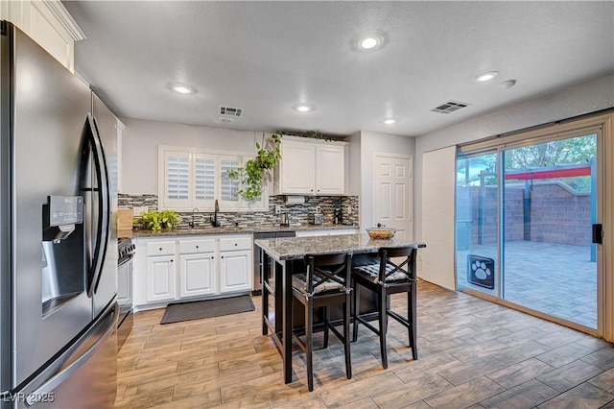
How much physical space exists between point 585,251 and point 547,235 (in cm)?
36

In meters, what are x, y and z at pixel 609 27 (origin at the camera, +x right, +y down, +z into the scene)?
(2.03, -1.19, 1.80)

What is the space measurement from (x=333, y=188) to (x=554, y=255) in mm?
2932

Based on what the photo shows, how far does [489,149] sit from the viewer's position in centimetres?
365

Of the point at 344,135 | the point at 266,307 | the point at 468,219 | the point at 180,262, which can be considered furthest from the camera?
the point at 344,135

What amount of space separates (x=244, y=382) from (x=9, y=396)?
144 centimetres

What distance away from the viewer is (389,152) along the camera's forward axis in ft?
14.9

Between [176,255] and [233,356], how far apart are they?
1611 millimetres

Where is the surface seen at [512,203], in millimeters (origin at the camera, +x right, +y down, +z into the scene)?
(2642, -18, 3447)

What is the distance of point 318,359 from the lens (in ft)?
7.45

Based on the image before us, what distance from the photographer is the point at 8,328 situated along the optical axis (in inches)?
31.6

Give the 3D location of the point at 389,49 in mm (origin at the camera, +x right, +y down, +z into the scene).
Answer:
(625, -1180, 2045)

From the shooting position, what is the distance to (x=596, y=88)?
2543 mm

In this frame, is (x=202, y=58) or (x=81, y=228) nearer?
(x=81, y=228)

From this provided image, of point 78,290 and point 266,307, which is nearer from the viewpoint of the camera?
point 78,290

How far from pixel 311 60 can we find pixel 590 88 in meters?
2.72

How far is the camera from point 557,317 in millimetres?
2922

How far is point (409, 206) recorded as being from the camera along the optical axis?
468 cm

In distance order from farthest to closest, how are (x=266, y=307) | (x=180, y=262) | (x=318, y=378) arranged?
(x=180, y=262) > (x=266, y=307) > (x=318, y=378)

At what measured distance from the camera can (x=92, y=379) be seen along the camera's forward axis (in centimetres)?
119

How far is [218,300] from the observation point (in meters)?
3.59

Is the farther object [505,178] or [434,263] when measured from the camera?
[434,263]

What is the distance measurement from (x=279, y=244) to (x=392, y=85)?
193 centimetres
